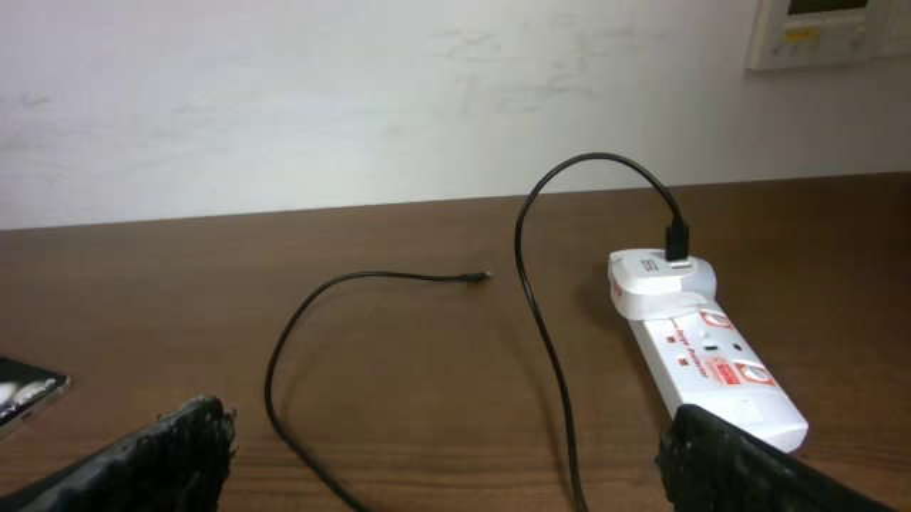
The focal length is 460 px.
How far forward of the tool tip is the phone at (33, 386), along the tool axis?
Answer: Roughly 0.211 meters.
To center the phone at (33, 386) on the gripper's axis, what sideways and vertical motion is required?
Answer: You'd move 0.330 meters left and 0.173 meters down.
